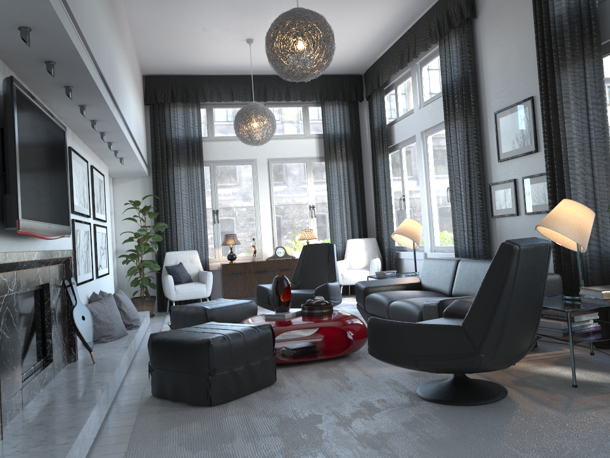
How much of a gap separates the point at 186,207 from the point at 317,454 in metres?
5.90

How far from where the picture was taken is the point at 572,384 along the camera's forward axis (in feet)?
9.82

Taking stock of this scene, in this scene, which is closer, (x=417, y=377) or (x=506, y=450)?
(x=506, y=450)

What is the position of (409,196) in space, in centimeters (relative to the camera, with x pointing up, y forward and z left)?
(43, 745, -139)

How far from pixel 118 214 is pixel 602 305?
6.34 m

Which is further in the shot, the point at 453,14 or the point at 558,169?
the point at 453,14

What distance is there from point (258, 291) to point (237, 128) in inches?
80.0

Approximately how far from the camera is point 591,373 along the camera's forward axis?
3.25 metres

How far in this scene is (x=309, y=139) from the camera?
838 centimetres

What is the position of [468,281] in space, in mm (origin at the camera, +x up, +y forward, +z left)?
(-410, 4408, -1283)

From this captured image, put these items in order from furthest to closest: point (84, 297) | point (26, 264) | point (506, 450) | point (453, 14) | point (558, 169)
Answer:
point (453, 14) → point (84, 297) → point (558, 169) → point (26, 264) → point (506, 450)

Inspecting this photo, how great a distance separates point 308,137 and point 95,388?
5.85m

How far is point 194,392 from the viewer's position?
10.3 feet

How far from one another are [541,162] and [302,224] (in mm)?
4301

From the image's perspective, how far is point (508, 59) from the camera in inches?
193

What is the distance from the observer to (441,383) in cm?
305

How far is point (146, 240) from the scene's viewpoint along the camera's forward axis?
705cm

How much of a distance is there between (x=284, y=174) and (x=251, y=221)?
0.86 metres

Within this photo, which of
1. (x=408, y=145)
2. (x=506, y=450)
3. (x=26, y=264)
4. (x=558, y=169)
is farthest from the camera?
(x=408, y=145)

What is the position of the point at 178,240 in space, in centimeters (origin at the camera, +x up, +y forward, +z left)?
(-16, 783, 175)

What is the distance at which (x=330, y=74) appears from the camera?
8.37 metres

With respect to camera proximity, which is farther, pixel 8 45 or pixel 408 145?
pixel 408 145

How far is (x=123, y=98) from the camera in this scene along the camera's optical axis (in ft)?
16.1
